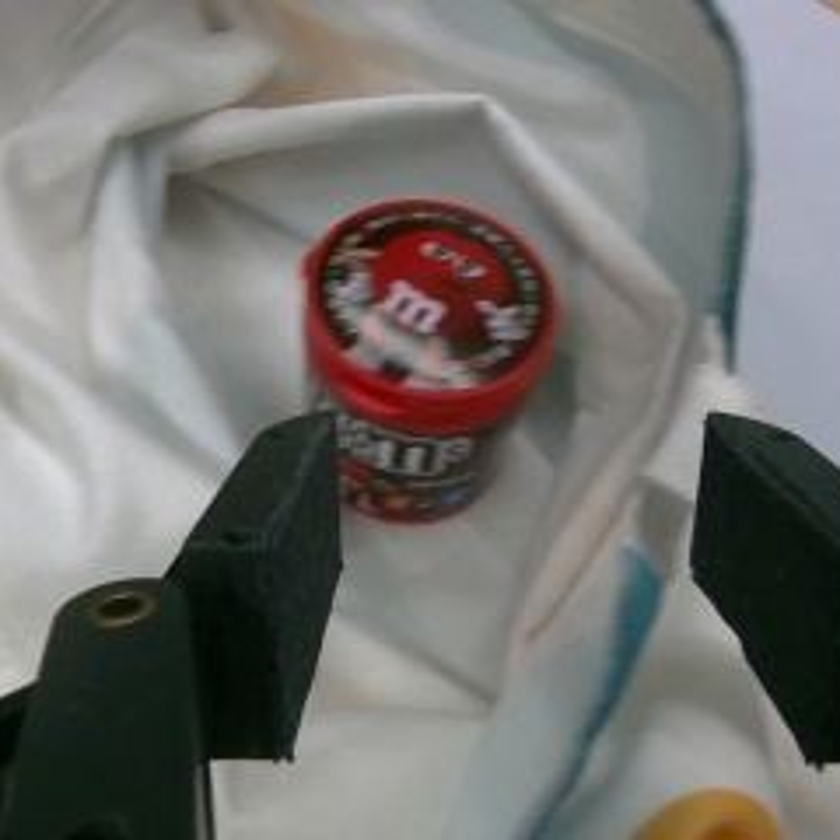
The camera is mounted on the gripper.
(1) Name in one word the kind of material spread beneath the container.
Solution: Fabric
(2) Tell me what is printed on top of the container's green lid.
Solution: The lid is red, not green; it shows a red M&M's character.
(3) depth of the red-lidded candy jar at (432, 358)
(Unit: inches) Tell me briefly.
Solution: That's 7.0 in.
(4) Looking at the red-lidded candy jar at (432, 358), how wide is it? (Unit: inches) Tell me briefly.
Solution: My estimate is 2.3 in.
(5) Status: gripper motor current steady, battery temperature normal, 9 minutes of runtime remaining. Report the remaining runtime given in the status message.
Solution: 9 minutes
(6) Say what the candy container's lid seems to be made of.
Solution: The lid seems to be made of plastic.
